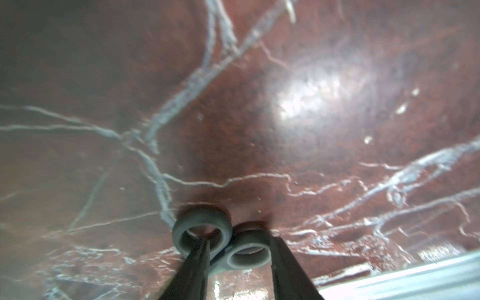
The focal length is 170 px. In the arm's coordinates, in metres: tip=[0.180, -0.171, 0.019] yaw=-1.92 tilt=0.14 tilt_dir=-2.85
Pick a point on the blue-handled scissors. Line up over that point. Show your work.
Blue-handled scissors: at (240, 244)
Where the gripper would land: (239, 238)
Error right in the picture ≈ 0.000 m
Error up in the picture ≈ -0.003 m
Picture right, in the arm's axes = (cos(yaw), sin(yaw)) = (cos(-1.92), sin(-1.92)) = (-0.342, -0.940)
Picture up, in the arm's axes = (-sin(yaw), cos(yaw)) = (0.940, -0.342)
Move = error right × picture right + error up × picture up = 0.000 × (-0.342, -0.940) + (-0.003) × (0.940, -0.342) = (-0.003, 0.001) m
New position = tip + move = (0.180, -0.171) + (-0.003, 0.001) = (0.177, -0.170) m
Distance to move = √((-0.003)² + 0.001²) = 0.003 m
Lined up before moving (within 0.02 m)? 0.003 < 0.02, so yes
